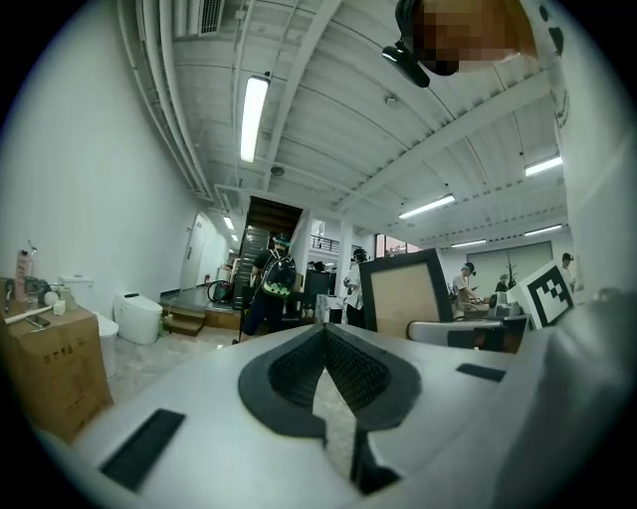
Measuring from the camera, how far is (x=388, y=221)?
4.00 m

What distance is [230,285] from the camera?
2.96 meters

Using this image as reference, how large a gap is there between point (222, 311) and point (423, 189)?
4.27 metres

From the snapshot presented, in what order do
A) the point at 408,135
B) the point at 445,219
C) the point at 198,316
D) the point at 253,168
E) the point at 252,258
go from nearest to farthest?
the point at 408,135
the point at 198,316
the point at 253,168
the point at 252,258
the point at 445,219

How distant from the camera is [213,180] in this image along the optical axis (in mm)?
2673

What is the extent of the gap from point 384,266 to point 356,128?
2.06m

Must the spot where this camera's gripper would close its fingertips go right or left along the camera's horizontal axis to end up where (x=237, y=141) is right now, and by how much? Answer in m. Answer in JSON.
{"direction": "left", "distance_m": 1.203}

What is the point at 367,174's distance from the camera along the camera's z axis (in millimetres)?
2360

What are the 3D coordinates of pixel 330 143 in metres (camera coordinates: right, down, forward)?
(0.120, -1.492, 1.816)

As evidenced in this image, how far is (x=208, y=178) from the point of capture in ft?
8.35

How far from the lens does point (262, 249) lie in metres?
2.93

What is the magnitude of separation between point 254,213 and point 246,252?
121.0cm

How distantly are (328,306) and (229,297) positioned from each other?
214.2 centimetres

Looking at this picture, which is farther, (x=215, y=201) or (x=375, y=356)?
(x=215, y=201)

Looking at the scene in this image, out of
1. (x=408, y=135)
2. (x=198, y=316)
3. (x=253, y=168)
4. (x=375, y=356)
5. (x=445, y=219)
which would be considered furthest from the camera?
(x=445, y=219)

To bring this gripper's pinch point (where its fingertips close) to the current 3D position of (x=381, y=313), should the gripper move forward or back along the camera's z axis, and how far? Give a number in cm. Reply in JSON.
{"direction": "forward", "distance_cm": 6.7}

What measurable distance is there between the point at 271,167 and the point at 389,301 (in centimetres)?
246.1

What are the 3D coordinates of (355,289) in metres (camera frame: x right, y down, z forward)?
(0.451, 0.517, 1.958)

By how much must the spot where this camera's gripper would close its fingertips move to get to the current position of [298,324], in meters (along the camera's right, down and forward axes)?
(-0.436, 1.254, 2.393)

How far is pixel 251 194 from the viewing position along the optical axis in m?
2.84

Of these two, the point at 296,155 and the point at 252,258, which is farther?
the point at 252,258

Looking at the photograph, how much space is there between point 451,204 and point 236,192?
15.665 feet

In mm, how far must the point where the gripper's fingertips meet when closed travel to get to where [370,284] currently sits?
105

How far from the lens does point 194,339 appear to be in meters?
1.52

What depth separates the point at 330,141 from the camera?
177.9 centimetres

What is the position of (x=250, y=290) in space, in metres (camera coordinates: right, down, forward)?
(-1.120, 0.616, 2.175)

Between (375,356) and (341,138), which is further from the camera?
(341,138)
